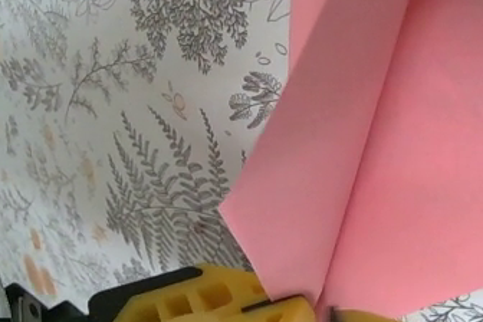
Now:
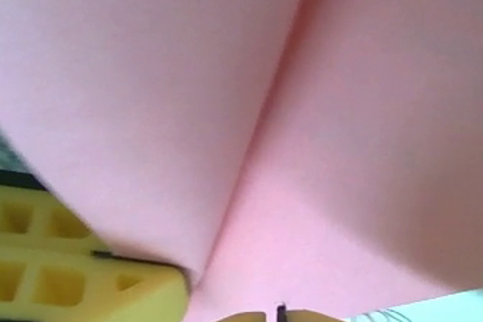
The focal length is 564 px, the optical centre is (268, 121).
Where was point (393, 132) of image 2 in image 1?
[432, 56]
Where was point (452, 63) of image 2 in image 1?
out of view
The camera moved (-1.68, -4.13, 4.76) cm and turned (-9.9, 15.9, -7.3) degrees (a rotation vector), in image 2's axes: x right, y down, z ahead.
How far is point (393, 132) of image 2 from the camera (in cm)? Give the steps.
Match in image 1: (432, 56)
Lens distortion: small
With the camera's turn undone = (432, 56) rotated by (9.9, -15.9, 7.3) degrees = (287, -29)
Parallax in y = -29 - 132 = -161 px
Pixels from centre = -29 - 121 = -150 px
Depth = (focal length · move down - pixels from centre · move ahead) / parallax = (564 · (-4.13) - (-150) · 4.76) / (-161) = (-2329.32 - (-714)) / (-161) = -1615.32 / (-161) = 10.0 cm
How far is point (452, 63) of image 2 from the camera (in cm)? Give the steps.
Match in image 1: out of view, so can't triangulate
Depth by eye ≈ 9.0 cm
